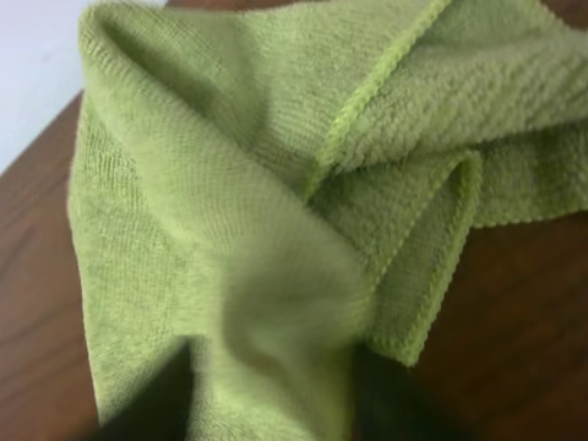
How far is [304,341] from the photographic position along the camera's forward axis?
0.342 feet

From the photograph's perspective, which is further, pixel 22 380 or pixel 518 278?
pixel 22 380

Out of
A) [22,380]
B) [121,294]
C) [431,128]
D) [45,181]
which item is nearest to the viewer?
[431,128]

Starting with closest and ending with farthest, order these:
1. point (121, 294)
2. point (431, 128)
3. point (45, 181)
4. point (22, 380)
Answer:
point (431, 128) < point (121, 294) < point (22, 380) < point (45, 181)

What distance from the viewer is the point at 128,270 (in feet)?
0.441

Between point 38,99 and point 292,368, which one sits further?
point 38,99

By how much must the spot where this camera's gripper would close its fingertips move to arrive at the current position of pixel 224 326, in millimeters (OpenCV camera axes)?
(-13, -6, 13)

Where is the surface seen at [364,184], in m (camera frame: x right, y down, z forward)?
(0.018, -0.009, 0.104)

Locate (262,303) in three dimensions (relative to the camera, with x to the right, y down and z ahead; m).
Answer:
(-0.008, 0.022, 0.104)

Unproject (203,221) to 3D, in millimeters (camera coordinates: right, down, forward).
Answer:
(-24, 0, 103)

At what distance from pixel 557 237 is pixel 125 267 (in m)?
0.128

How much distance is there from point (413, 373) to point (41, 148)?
0.252 meters

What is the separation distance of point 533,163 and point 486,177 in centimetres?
1.1

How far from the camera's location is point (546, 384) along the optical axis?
0.095 metres

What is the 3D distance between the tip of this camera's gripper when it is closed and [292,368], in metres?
0.012

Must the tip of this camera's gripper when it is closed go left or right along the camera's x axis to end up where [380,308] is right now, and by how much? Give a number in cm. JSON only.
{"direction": "right", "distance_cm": 3.0}

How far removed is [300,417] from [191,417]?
1.49 inches

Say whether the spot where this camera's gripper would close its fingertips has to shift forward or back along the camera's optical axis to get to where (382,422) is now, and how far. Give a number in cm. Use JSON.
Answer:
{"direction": "back", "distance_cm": 3.4}

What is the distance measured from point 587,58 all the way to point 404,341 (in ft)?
0.247

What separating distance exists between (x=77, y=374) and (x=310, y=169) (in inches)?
6.02

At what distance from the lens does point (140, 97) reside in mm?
102

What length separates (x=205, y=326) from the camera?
0.390ft

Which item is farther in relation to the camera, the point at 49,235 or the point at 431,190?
the point at 49,235

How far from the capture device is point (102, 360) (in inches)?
5.58

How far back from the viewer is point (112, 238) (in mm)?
136

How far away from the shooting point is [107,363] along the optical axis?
0.141 metres

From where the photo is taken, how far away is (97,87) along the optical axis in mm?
107
